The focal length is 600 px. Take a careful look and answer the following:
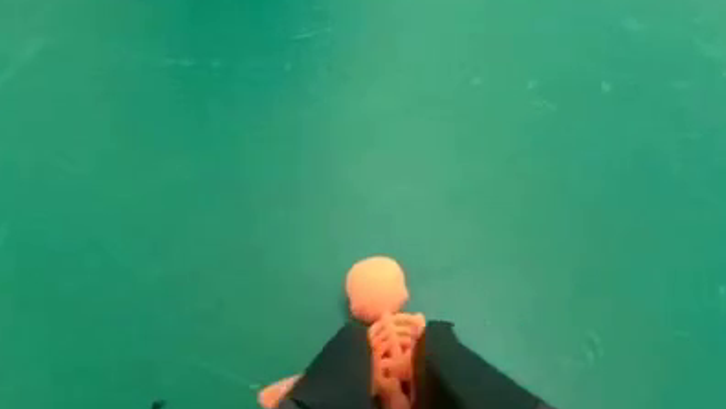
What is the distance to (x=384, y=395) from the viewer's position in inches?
3.73

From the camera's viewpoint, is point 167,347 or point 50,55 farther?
point 50,55

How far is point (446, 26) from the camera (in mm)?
136

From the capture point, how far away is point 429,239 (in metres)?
0.114

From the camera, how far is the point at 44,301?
4.10 inches

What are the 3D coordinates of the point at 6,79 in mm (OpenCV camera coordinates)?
(-75, -26, 123)

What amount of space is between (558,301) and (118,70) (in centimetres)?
10.1

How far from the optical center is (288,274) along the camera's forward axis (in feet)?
0.359

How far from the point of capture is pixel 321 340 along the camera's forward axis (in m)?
0.105

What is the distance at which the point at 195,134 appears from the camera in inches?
4.74

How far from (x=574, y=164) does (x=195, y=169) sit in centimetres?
7.7

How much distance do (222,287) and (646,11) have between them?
11.5 cm

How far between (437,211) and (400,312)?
0.071 ft

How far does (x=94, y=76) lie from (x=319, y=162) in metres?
0.052

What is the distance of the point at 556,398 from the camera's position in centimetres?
10.3

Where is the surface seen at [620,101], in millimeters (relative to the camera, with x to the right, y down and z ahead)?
(55, -22, 131)

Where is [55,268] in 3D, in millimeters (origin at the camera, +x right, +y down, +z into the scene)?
(-57, 12, 107)

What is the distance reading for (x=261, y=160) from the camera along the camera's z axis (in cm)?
11.9

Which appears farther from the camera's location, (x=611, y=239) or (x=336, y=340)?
(x=611, y=239)

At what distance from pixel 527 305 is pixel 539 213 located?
19 millimetres

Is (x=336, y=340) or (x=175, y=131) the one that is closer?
(x=336, y=340)
